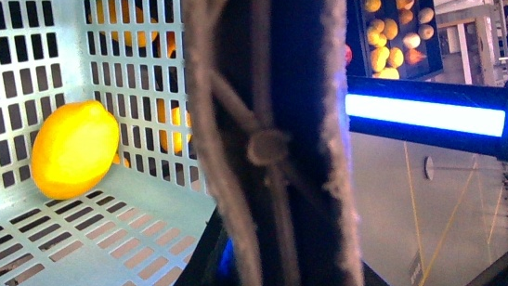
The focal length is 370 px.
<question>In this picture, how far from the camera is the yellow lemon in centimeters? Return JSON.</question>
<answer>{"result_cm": 29.7}</answer>
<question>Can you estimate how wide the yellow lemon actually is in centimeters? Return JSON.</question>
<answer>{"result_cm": 8.1}</answer>
